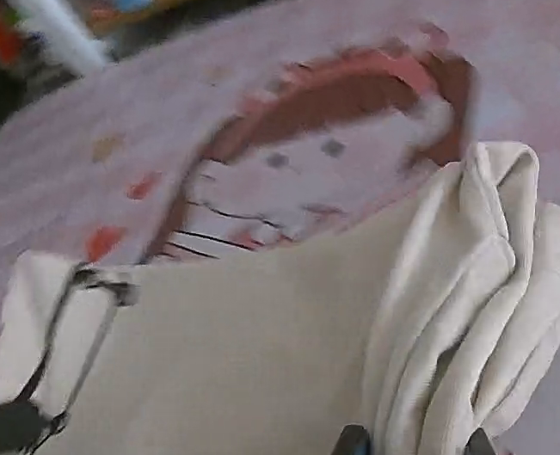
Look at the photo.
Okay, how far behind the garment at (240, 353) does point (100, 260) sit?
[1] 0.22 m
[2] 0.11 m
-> 1
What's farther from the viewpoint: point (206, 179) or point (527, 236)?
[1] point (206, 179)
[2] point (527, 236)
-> 1
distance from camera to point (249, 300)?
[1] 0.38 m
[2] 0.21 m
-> 2
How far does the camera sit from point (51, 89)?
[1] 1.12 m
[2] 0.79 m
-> 2
